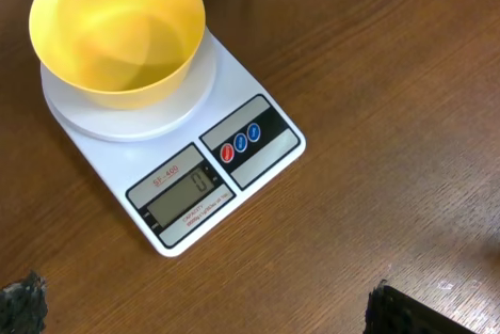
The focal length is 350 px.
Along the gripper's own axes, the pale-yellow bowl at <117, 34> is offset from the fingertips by 3.0 inches to the left, 2.1 inches up and 9.2 inches forward.
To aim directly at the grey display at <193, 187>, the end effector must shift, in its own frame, down.
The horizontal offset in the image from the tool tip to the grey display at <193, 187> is 0.5 inches to the left.
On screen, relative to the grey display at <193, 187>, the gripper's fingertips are lower.
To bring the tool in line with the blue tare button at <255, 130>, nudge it right.
